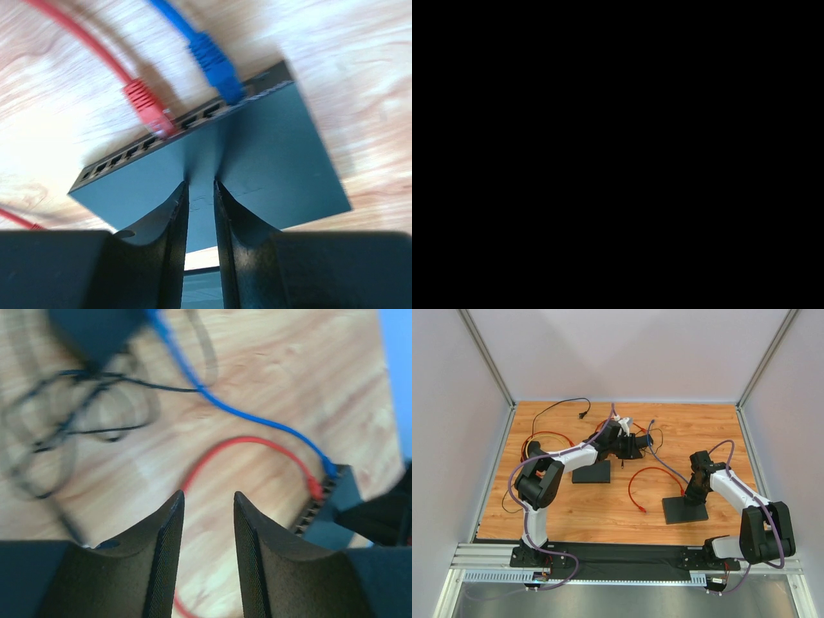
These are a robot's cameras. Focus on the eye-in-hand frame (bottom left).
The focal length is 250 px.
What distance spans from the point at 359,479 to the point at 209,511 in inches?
12.30

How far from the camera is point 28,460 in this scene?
0.521ft

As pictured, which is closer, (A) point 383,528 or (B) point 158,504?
(B) point 158,504

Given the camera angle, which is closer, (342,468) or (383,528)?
(383,528)

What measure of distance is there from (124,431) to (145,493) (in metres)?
0.052

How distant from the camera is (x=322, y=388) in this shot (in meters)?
0.345

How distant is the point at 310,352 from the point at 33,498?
0.341m

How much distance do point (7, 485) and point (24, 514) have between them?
0.021m

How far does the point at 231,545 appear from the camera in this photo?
10.42 inches

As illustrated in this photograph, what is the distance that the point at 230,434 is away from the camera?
0.255m

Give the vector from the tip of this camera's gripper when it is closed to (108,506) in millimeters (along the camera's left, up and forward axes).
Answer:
(76, -11, 41)

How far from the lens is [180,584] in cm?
23.0

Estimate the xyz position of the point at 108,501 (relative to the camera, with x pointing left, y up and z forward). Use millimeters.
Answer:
(77, -27, 190)

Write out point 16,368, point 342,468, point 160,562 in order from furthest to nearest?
point 342,468, point 16,368, point 160,562

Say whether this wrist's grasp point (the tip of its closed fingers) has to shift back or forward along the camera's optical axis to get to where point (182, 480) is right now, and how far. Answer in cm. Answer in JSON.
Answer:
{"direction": "forward", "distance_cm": 7.7}

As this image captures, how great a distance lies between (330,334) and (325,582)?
0.399 meters

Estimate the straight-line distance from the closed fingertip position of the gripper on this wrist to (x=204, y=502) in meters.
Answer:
0.093

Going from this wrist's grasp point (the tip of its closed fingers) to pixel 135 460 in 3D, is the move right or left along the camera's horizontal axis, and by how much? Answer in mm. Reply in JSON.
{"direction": "left", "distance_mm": 58}

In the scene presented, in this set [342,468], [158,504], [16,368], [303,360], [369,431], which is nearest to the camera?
[16,368]

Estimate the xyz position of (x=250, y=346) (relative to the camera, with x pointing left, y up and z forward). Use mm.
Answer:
(-42, 125, 263)

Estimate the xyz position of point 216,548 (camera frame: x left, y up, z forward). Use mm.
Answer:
(-6, -84, 253)

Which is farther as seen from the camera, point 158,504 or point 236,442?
point 236,442

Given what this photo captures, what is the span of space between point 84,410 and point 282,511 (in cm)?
24.4

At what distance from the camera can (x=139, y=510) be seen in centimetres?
20.4

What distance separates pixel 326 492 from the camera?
1.111ft

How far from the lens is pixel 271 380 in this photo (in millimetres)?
285

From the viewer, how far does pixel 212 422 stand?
0.790 ft
